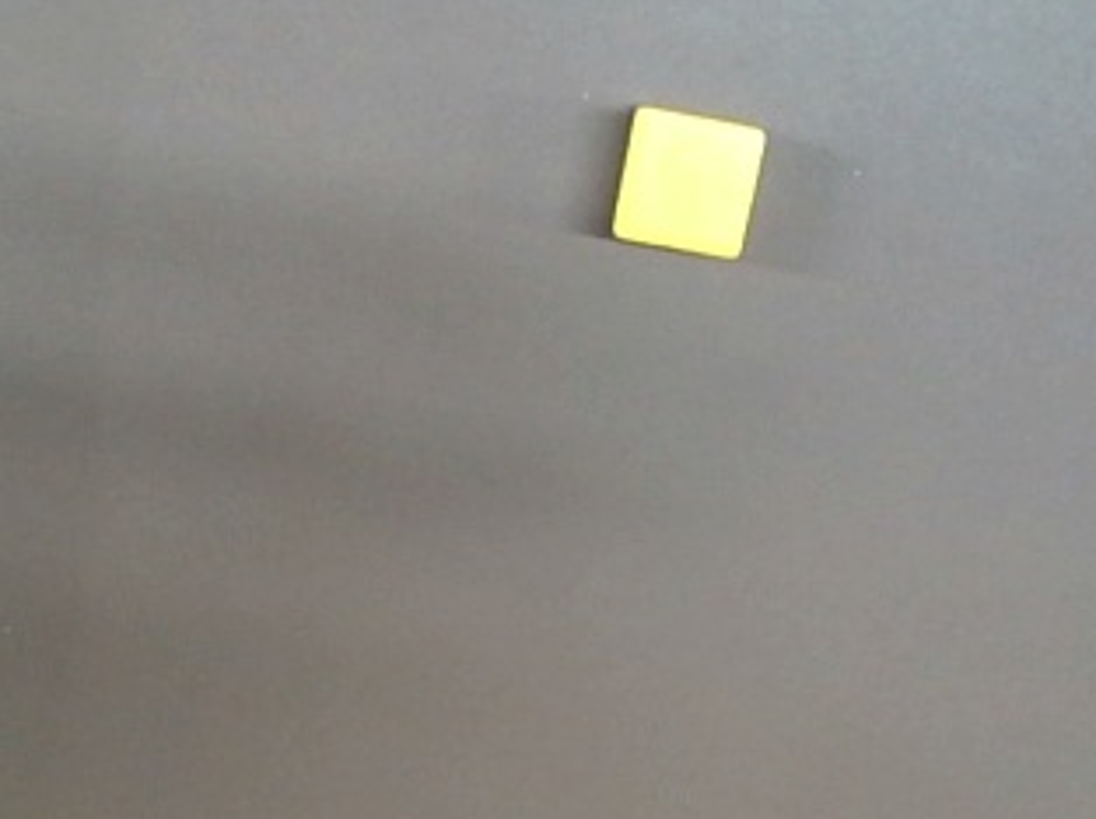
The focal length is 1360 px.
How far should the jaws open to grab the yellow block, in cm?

~5.0 centimetres

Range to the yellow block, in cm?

~51.9 centimetres

